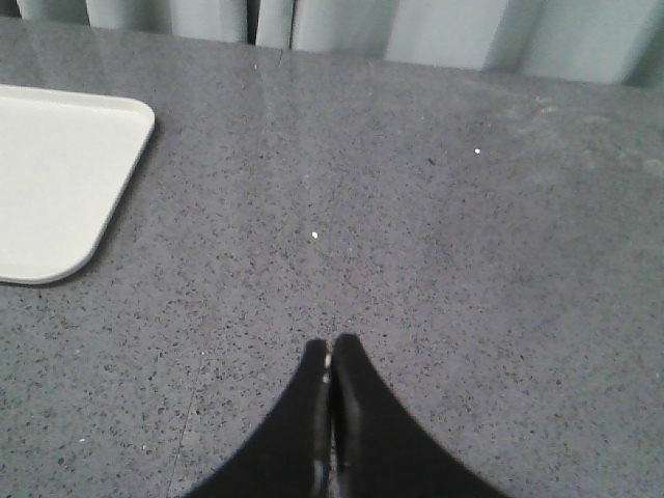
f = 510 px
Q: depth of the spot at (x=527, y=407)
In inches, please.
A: 12.9in
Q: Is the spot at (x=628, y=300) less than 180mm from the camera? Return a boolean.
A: false
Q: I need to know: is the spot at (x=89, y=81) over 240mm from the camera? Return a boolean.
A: true
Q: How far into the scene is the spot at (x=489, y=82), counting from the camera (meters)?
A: 0.600m
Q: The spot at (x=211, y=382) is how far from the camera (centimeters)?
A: 31.9cm
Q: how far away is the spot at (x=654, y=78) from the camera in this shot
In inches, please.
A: 24.7in
